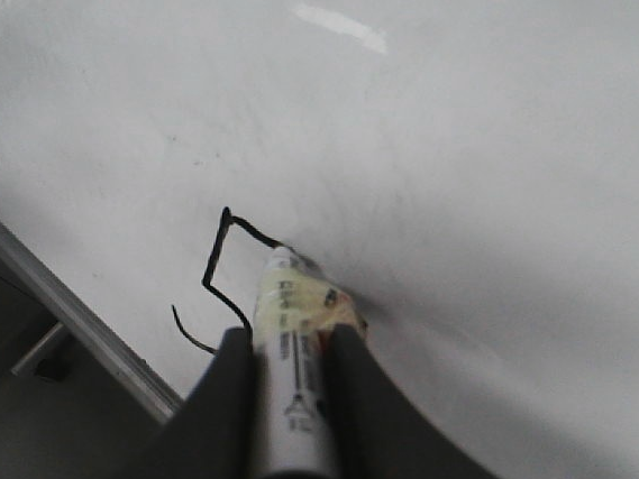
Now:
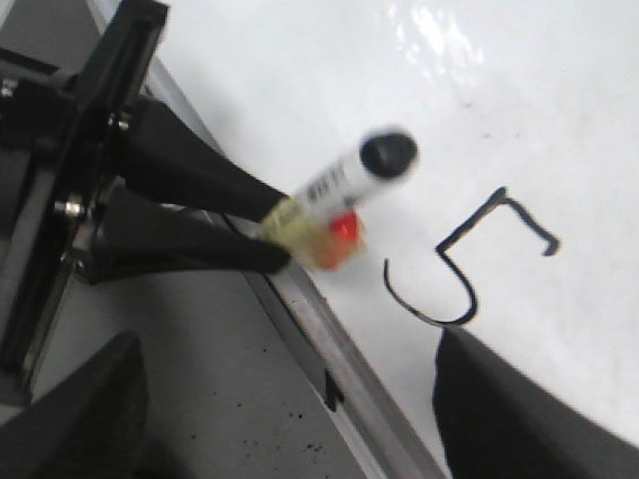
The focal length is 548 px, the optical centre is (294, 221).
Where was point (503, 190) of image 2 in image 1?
[227, 209]
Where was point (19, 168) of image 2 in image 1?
moved
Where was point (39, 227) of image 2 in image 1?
moved
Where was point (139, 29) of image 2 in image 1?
moved
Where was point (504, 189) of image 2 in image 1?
[227, 208]
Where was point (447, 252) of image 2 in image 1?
[212, 283]
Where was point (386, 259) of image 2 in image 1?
[173, 305]
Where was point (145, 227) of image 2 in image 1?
moved
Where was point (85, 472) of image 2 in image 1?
on the gripper
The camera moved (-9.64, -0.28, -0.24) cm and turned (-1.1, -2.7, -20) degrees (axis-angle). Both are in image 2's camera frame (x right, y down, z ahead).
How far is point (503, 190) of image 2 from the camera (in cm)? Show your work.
In image 1: (227, 209)
Lens distortion: small
With the camera's turn undone = (227, 209) rotated by (1.1, 2.7, 20) degrees = (262, 181)
Disparity in x = 262 - 503 = -241 px
Pixels from centre = 262 - 294 = -32 px
Depth = (focal length * move right - pixels from centre * move ahead) / disparity = (548 * (-9.64) - (-32) * (-0.24)) / (-241) = (-5282.72 - 7.68) / (-241) = -5290.4 / (-241) = 22.0 cm
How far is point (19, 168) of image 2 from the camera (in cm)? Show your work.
In image 1: it moved, so can't triangulate
Depth: about 16.9 cm
